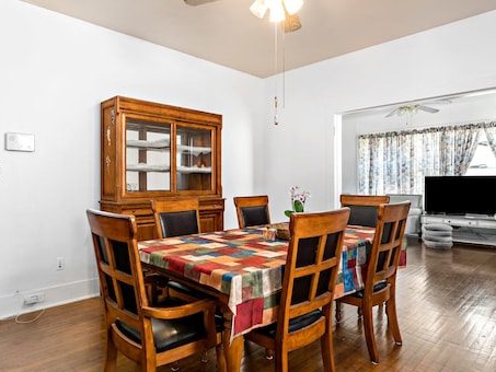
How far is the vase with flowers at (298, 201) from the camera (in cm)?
230.7
